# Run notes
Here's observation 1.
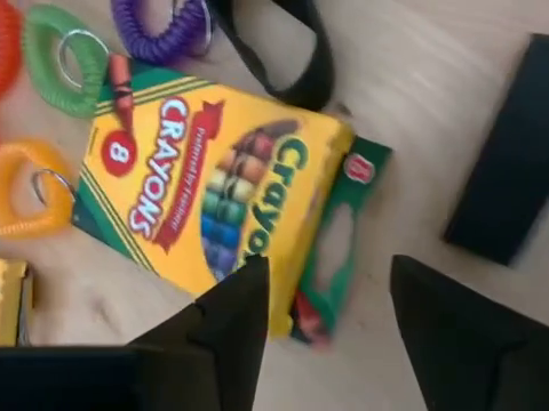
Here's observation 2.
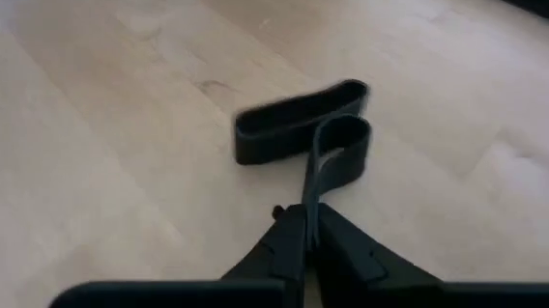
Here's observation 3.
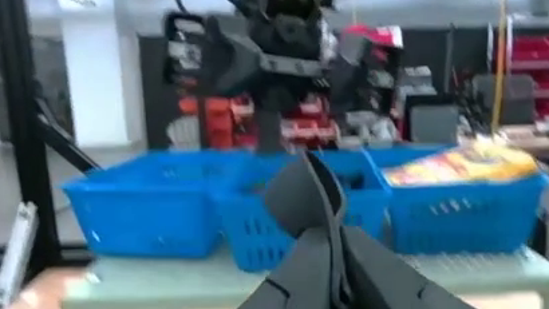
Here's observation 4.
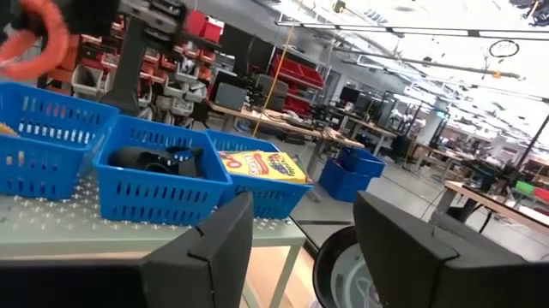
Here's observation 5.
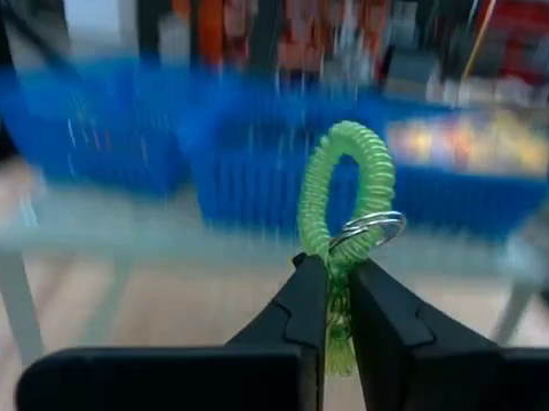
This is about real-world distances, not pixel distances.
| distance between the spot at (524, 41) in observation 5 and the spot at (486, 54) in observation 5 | 1.100 m |
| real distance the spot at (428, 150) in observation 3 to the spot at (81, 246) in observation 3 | 0.589 m |
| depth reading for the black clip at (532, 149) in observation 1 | 0.094 m |
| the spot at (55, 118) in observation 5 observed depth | 0.213 m |
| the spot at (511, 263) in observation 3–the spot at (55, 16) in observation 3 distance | 5.179 m |
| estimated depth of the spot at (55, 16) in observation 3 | 4.591 m |
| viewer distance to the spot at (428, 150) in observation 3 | 0.403 m |
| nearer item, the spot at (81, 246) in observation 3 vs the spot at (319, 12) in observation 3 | The spot at (319, 12) in observation 3 |
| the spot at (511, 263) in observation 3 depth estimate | 0.282 m |
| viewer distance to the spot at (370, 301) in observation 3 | 0.072 m |
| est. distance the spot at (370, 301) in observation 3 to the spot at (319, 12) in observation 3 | 0.311 m |
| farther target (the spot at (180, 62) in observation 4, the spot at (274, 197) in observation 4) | The spot at (180, 62) in observation 4 |
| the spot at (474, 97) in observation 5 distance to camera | 1.991 m |
